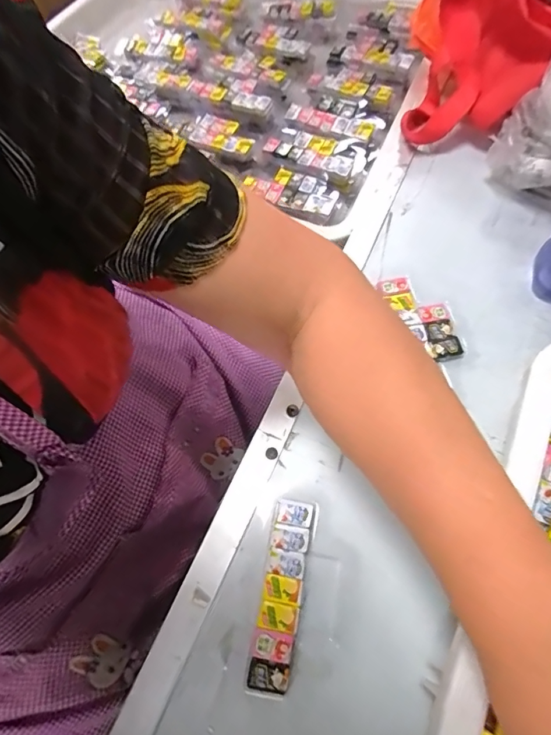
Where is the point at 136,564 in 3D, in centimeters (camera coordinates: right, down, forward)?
(-11.6, 16.3, 37.0)

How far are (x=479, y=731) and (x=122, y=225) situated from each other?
0.301 metres

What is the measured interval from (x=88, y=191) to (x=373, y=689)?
31.9 cm

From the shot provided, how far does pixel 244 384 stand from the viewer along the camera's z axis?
1.461 feet

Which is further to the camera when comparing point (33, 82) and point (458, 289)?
point (458, 289)

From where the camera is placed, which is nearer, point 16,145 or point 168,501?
point 16,145

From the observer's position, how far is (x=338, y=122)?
58.2 centimetres

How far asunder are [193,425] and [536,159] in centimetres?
39.5

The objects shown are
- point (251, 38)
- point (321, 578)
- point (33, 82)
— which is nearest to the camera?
point (33, 82)

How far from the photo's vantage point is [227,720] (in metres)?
0.273

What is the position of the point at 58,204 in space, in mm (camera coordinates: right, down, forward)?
(-91, -68, 187)

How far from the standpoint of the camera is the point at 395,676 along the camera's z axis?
0.277 meters

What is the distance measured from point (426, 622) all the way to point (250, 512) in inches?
5.40

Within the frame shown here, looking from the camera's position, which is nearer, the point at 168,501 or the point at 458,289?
the point at 168,501

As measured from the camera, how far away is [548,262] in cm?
38.3

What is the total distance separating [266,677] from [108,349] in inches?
8.83

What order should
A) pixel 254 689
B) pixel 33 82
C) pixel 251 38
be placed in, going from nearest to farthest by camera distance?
pixel 33 82, pixel 254 689, pixel 251 38

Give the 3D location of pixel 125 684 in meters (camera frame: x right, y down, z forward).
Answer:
(-0.121, 0.255, 0.359)

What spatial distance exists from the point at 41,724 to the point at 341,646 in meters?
0.243

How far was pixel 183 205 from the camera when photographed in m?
0.209

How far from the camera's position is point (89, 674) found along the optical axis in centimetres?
35.2

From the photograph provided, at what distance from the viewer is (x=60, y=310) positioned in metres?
0.217

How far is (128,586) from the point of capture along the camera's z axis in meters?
0.365
